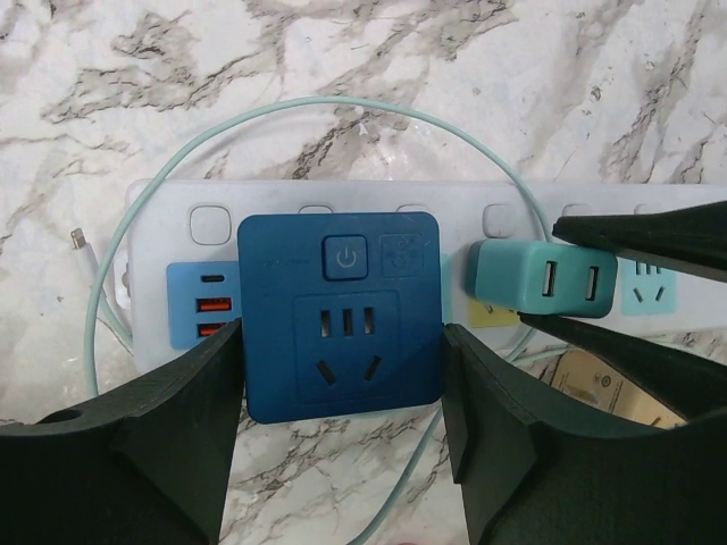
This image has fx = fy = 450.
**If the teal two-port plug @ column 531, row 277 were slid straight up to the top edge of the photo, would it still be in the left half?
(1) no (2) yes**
(1) no

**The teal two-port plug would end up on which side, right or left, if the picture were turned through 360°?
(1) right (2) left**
(1) right

